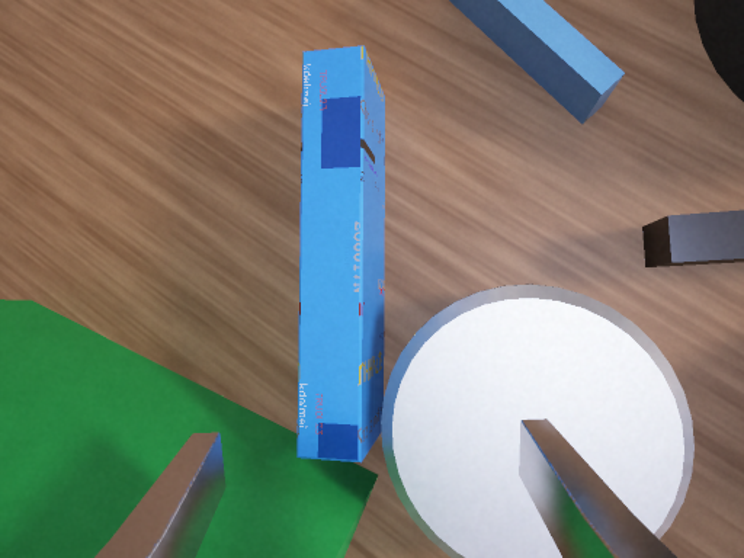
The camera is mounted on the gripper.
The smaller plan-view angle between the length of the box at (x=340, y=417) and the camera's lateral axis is 90 deg.
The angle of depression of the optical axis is 78 deg.
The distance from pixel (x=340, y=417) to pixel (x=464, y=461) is 37mm.
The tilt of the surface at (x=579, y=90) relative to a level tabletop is 90 deg.
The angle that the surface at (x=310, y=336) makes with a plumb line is 90 deg.
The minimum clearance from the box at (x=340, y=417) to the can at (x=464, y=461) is 4mm.
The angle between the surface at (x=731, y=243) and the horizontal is 0 deg.
